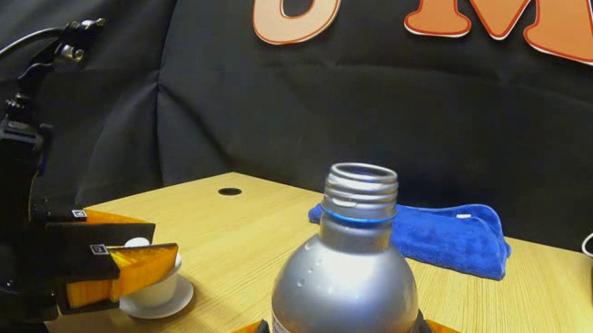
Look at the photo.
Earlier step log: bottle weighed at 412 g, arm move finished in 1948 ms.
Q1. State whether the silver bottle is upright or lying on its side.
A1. Upright

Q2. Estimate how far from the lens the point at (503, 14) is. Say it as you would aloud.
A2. three hundred six millimetres

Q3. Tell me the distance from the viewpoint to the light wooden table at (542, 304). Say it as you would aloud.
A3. two hundred nineteen millimetres

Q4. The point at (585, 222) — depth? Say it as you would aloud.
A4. three hundred eight millimetres

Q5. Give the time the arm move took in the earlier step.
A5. 1948 ms

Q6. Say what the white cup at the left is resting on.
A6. The white cup is on a white saucer.

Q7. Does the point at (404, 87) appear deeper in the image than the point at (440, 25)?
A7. yes

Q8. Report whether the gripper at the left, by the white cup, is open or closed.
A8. Open, with its jaws around the cup

